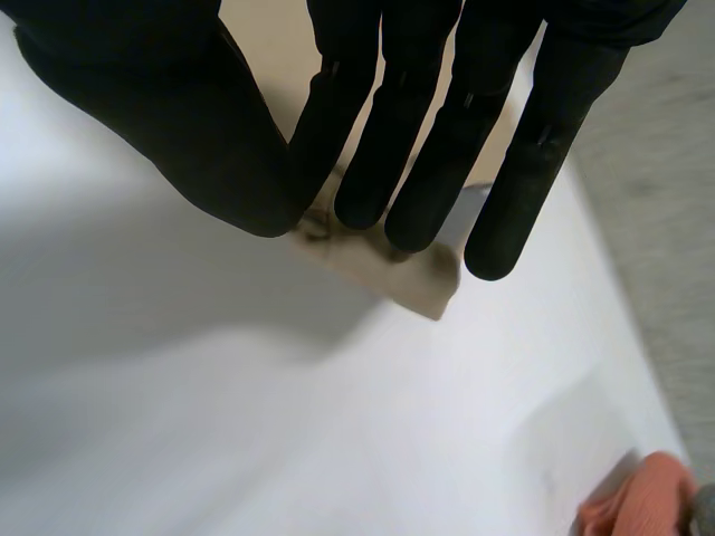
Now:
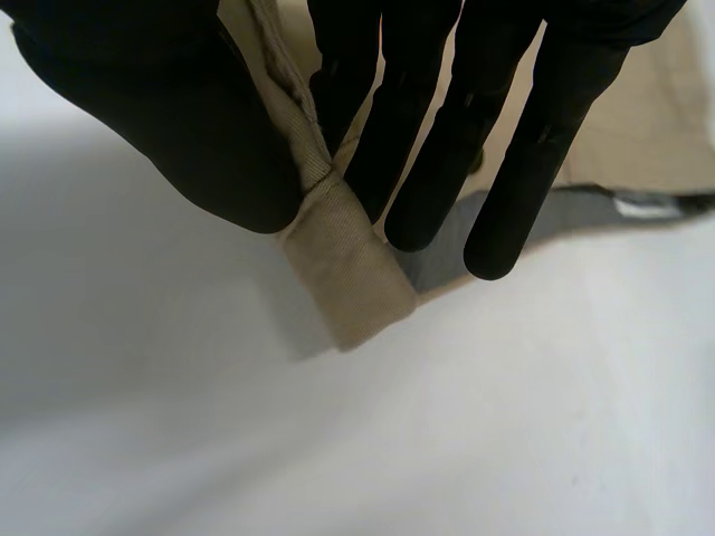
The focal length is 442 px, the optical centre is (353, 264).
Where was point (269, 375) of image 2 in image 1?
out of view
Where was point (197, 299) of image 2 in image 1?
out of view
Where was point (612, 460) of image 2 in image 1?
out of view
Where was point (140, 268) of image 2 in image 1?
out of view
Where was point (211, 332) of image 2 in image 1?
out of view
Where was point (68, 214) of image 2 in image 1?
out of view
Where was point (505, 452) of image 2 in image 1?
out of view
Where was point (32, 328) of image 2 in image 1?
out of view
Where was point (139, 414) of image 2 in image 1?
out of view
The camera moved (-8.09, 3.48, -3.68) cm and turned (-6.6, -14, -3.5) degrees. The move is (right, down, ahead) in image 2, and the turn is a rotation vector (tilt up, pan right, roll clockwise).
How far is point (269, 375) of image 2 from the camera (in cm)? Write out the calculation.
Match in image 1: out of view, so can't triangulate
Depth by eye: about 21.5 cm
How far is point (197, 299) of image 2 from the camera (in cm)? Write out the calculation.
Match in image 1: out of view, so can't triangulate
Depth by eye: about 20.7 cm
